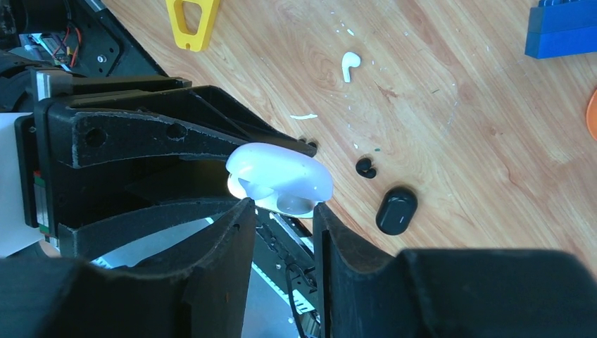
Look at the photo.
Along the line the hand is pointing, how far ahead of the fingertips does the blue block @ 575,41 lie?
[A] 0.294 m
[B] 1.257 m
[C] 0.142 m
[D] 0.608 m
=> C
